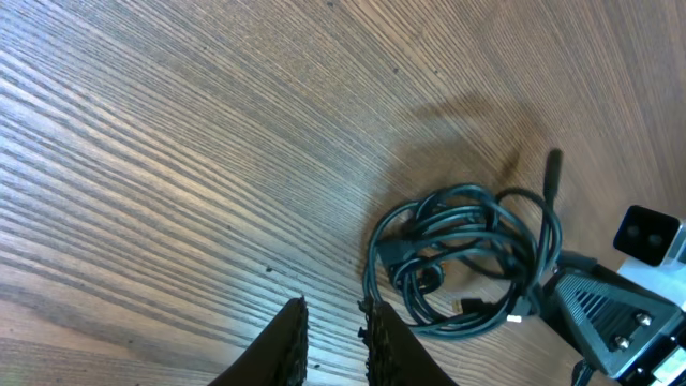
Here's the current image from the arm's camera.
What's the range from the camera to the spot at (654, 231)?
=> The depth is 265 millimetres.
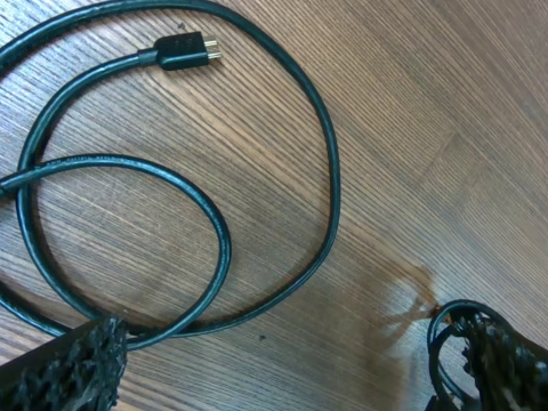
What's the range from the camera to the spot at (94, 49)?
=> The depth is 165 millimetres.
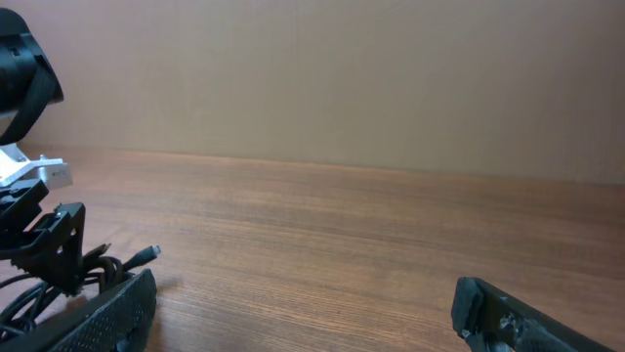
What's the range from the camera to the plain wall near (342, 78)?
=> The depth is 580 millimetres.
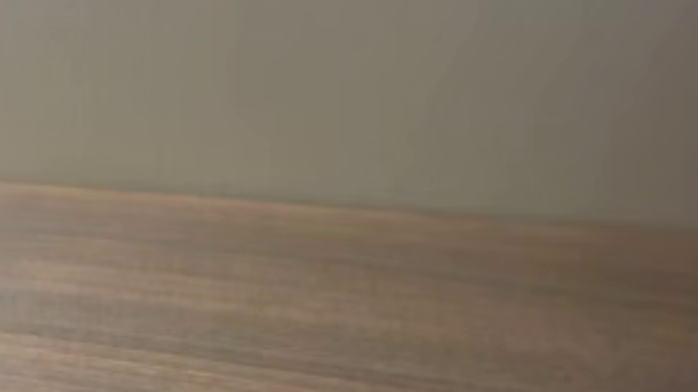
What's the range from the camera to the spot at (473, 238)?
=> The depth is 600 millimetres.
